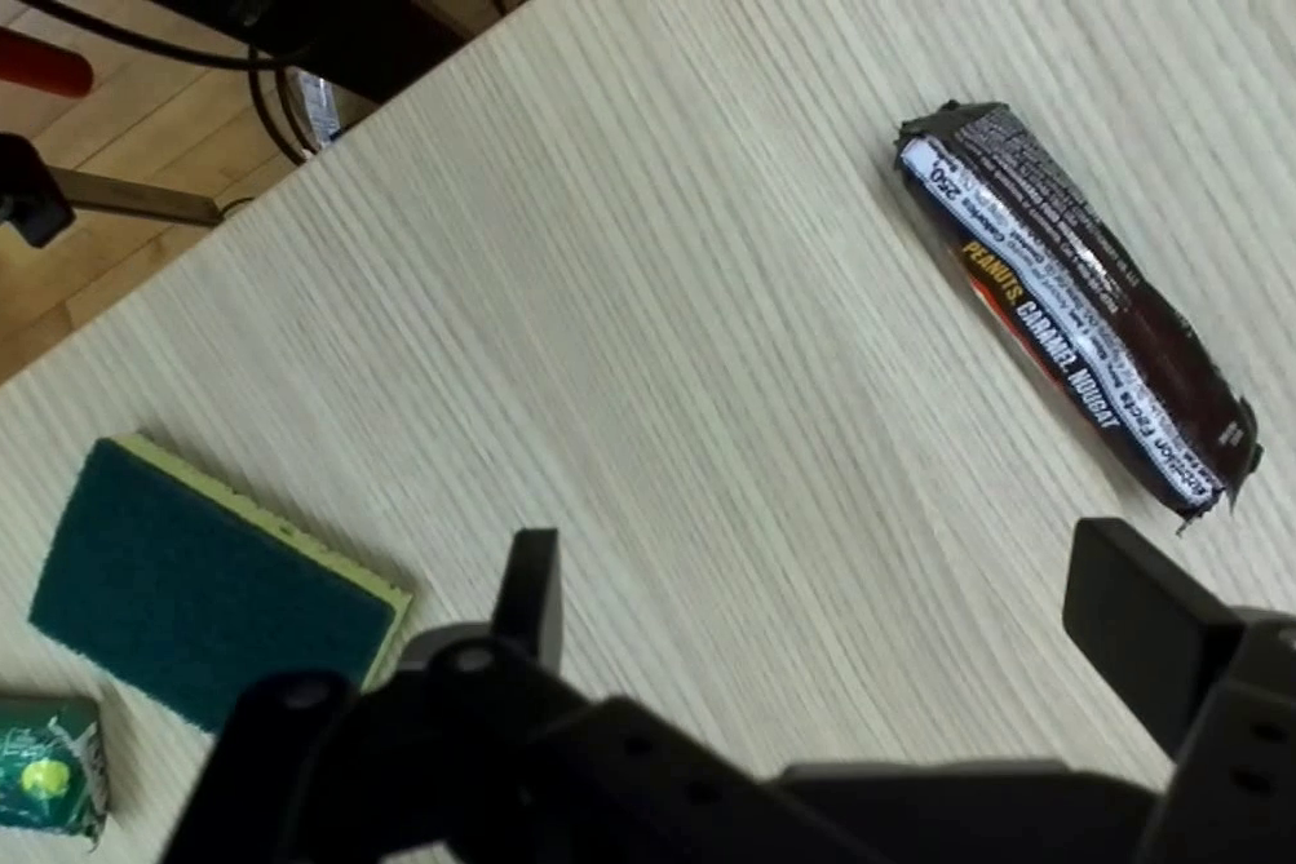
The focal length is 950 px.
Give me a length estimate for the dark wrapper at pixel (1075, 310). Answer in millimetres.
Around 123 millimetres.
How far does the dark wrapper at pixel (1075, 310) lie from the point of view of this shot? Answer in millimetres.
Around 230 millimetres.
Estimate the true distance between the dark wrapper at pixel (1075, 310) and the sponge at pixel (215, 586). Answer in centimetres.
Around 25.7 centimetres.
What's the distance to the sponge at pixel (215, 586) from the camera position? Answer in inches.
Around 11.5 inches.
